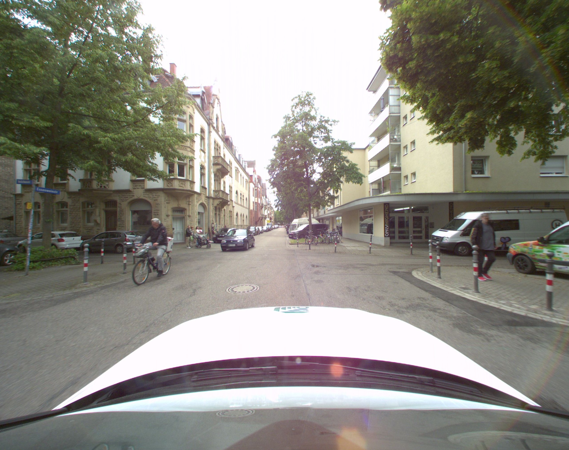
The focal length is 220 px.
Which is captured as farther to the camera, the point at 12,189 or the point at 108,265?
the point at 12,189

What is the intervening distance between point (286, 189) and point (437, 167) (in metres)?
13.6

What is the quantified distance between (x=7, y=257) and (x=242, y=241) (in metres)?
9.92

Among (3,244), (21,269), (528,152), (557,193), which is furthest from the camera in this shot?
(557,193)

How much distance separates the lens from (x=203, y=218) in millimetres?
22372

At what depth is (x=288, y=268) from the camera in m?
7.20

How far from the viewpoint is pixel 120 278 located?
6.32m

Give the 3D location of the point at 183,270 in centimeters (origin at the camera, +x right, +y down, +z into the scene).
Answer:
(-337, 150, 729)

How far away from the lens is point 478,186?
14143 mm

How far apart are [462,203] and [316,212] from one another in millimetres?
40111

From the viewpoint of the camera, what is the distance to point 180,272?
22.9ft

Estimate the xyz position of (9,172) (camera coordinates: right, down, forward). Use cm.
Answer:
(-2942, -550, 2367)

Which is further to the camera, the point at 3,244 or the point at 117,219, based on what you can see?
the point at 117,219

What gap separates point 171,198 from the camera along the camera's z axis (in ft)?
59.6

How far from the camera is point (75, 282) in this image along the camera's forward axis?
236 inches

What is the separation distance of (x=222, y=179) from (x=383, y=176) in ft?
61.5

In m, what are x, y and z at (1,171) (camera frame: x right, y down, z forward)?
(-29.48, -5.46, 23.12)

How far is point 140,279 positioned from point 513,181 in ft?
69.9

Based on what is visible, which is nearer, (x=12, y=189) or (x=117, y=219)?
(x=117, y=219)

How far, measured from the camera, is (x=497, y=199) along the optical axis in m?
14.0

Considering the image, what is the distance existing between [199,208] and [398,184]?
19.3 m

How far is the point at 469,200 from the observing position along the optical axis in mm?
14250

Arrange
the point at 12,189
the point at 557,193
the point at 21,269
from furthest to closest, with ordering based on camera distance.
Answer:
the point at 12,189 > the point at 557,193 > the point at 21,269
